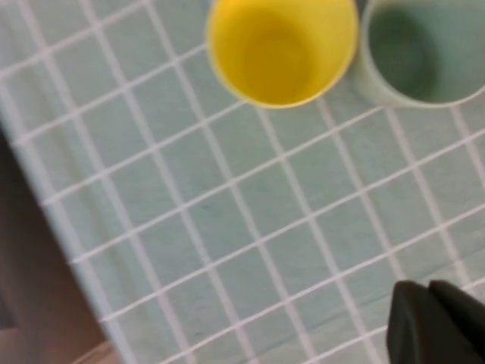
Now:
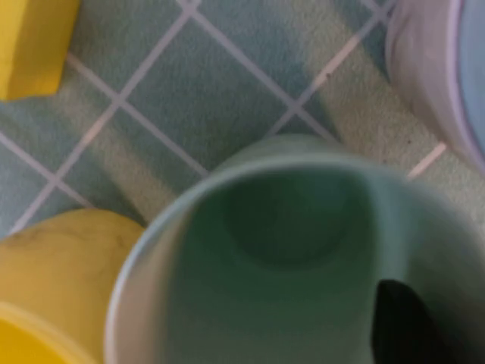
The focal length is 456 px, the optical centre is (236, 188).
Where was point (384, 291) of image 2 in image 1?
on the gripper
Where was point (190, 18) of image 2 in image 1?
out of view
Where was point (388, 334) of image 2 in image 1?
on the gripper
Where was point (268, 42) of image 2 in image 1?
out of view
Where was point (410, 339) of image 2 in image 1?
on the gripper
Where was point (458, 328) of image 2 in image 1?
on the gripper
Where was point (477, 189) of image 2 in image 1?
[477, 102]
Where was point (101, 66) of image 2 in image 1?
out of view
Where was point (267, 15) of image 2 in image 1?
out of view
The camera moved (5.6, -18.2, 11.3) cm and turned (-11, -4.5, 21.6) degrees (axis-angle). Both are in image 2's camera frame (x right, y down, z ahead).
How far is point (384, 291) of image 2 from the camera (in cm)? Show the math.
Same point in image 1: it moves with the camera, so can't triangulate
Depth by eye ≈ 10.7 cm
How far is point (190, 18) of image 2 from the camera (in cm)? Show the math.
Same point in image 1: out of view, so can't triangulate
Depth by eye ≈ 16.4 cm
